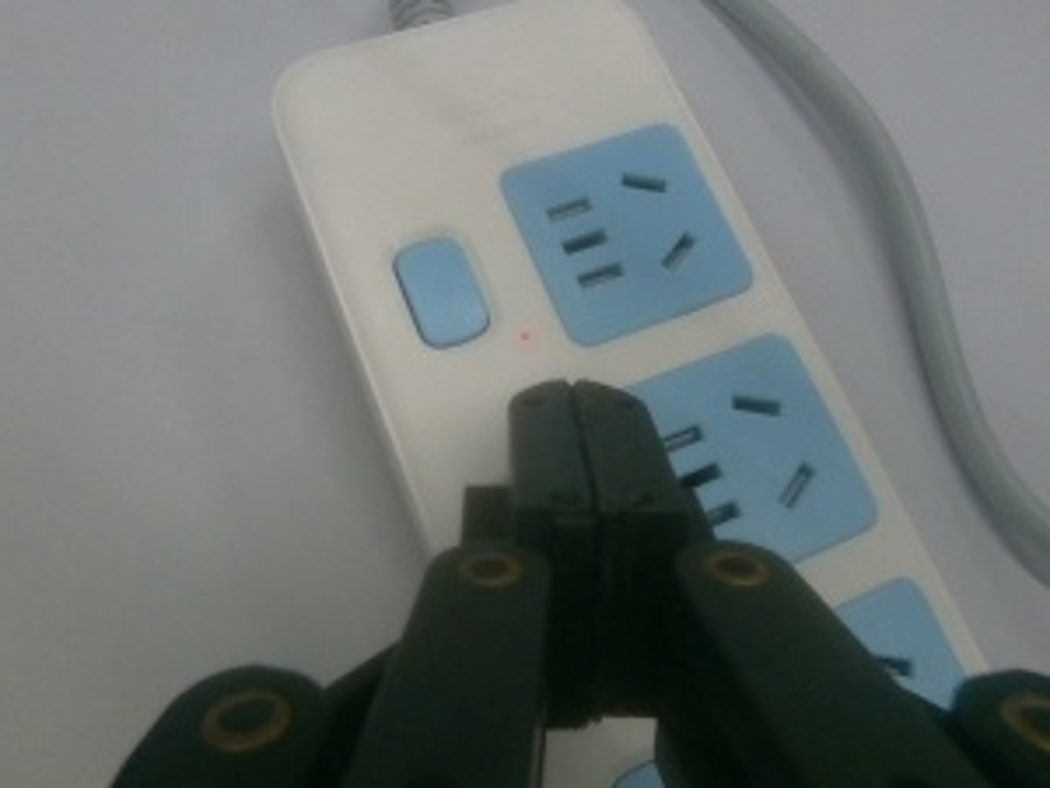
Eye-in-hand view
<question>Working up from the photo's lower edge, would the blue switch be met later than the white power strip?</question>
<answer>no</answer>
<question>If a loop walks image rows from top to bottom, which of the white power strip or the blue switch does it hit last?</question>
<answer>the blue switch</answer>
